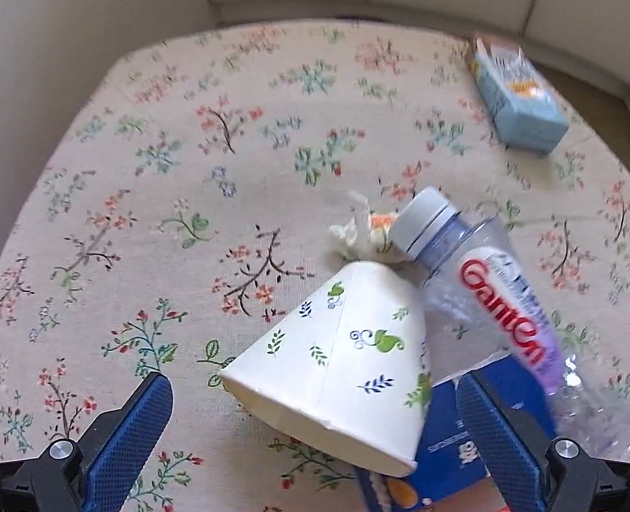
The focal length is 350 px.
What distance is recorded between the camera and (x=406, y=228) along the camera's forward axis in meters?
0.154

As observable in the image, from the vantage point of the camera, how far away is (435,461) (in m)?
0.131

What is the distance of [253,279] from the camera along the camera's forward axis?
0.192 m

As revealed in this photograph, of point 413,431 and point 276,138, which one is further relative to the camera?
point 276,138

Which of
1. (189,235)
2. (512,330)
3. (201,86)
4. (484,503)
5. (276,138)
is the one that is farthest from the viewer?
(201,86)

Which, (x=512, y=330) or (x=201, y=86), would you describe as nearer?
(x=512, y=330)

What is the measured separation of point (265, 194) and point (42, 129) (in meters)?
0.394

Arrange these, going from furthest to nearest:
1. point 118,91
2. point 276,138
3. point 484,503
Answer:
point 118,91 → point 276,138 → point 484,503

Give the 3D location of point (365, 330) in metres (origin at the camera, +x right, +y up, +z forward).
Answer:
(0.020, -0.029, 0.136)

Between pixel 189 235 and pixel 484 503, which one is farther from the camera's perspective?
pixel 189 235

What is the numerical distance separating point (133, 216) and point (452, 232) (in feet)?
0.627

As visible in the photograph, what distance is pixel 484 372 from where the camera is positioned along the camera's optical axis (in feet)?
0.486

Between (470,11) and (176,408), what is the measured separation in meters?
0.940

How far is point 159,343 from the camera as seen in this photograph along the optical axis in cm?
17.6

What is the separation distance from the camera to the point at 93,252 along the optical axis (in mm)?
201

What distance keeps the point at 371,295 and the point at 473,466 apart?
0.311ft

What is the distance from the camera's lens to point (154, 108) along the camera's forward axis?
0.833 ft

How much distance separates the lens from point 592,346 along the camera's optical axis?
0.541 feet

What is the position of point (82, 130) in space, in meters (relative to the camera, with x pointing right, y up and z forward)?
(-0.217, 0.122, 0.262)

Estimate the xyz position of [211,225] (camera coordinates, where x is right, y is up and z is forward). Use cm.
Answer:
(-6.2, 1.9, 20.5)

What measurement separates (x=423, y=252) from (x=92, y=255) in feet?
0.664

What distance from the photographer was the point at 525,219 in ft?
0.665

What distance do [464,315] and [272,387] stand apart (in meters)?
0.081
